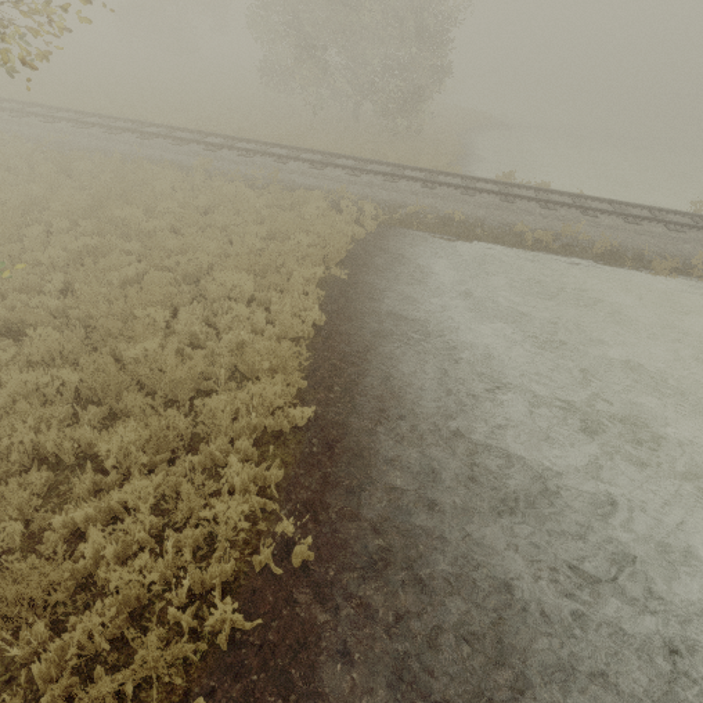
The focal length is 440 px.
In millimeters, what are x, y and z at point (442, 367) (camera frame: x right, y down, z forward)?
(1754, 288, 8561)

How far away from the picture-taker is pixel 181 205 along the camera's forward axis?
12837mm

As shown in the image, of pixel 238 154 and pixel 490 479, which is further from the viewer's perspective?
pixel 238 154

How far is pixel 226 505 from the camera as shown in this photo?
5.06m

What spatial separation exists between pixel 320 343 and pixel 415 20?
19.1 metres

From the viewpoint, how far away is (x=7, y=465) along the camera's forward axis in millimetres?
5560

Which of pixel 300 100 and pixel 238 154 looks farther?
pixel 300 100

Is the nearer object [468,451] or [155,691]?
[155,691]

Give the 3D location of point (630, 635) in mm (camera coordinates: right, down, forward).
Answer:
(3118, 3165, 5051)

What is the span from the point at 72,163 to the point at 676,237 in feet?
65.5

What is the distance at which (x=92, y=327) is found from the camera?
27.0ft

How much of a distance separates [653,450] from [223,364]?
7322 millimetres

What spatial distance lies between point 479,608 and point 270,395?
3.73 meters

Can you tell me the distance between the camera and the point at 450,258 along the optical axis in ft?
42.1

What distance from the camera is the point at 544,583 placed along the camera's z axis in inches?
213

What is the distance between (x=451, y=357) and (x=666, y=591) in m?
4.75

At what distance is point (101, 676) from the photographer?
4.05 meters

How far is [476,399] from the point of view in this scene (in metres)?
7.94

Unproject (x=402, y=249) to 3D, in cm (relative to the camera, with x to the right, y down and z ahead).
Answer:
(148, -300, 1283)

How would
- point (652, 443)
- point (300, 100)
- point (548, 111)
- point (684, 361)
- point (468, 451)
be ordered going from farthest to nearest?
point (548, 111) → point (300, 100) → point (684, 361) → point (652, 443) → point (468, 451)

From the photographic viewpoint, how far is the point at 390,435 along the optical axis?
22.8ft

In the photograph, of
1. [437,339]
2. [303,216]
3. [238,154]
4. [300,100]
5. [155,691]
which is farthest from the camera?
[300,100]

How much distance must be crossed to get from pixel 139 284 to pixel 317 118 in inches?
885
